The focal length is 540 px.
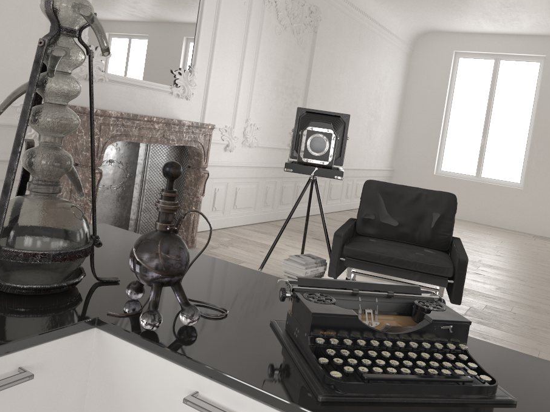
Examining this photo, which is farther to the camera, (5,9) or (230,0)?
(230,0)

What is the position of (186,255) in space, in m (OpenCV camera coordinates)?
(-0.17, 0.10, 1.07)

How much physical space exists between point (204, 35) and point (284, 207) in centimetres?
305

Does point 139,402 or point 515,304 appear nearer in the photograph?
point 139,402

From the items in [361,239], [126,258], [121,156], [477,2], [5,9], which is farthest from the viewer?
[477,2]

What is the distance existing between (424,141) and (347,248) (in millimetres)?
8006

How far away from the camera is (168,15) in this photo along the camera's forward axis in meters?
5.04

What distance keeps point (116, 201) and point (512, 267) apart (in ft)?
15.9

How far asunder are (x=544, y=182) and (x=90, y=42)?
29.5 ft

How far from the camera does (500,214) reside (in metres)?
10.7

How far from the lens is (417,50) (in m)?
11.3

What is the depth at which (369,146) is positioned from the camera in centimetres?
1031

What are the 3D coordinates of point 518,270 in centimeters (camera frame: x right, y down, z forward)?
(298, 79, 668)

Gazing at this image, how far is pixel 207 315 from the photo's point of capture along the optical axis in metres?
1.13

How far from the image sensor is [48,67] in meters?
1.00

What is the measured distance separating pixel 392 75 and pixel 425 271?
24.9 feet

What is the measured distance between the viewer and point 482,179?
11.0m

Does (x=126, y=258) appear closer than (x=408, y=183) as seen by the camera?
Yes

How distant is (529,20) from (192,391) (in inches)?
396

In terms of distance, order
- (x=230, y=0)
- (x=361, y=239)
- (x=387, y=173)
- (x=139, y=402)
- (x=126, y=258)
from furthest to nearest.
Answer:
(x=387, y=173)
(x=230, y=0)
(x=361, y=239)
(x=126, y=258)
(x=139, y=402)

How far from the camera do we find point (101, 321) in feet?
3.41

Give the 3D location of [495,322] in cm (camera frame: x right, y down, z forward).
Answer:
(178, 94, 445)

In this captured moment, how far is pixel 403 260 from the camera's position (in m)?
3.92
